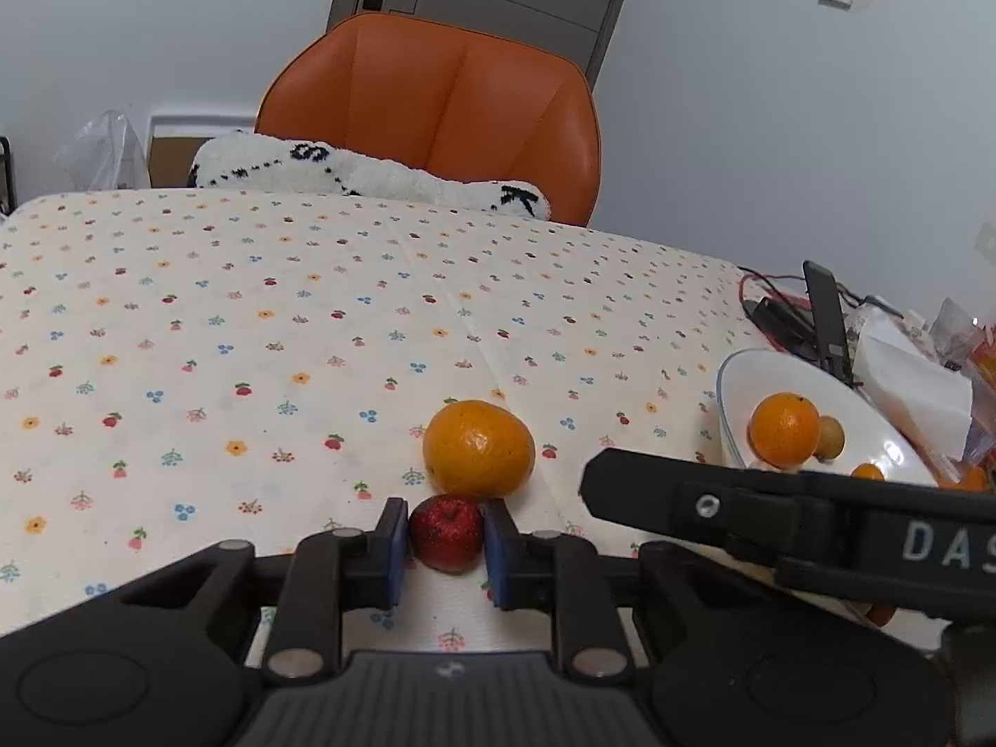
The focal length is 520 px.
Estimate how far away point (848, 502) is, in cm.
6.4
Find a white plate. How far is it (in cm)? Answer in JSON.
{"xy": [750, 376], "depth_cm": 25.1}
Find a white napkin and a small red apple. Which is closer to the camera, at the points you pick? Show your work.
White napkin: at (893, 379), depth ≈ 33.5 cm
Small red apple: at (448, 524), depth ≈ 14.9 cm
Compare the depths: 14.9 < 33.5
Answer: small red apple
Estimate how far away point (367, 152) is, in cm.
67.7
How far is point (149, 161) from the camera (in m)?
1.205
